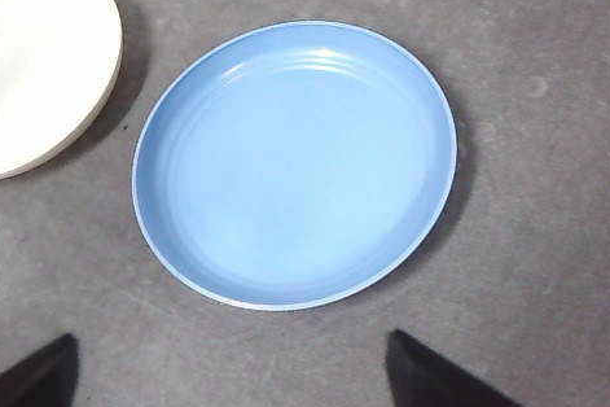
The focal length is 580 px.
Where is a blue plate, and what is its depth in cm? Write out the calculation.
Position in the image: (293, 163)
Edge pixels: (133, 206), (455, 125)
Size in the image = sqrt((455 - 133)^2 + (206 - 125)^2) = 332 px
True size: about 19.9 cm
Distance from the camera = focal length * true size / size in the image = 580 * 19.9 / 332 = 34.8 cm
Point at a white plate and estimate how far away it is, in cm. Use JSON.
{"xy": [8, 70], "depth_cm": 48.2}
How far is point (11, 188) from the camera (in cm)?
43.9
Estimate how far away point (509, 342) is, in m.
0.305
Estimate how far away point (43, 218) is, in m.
0.419
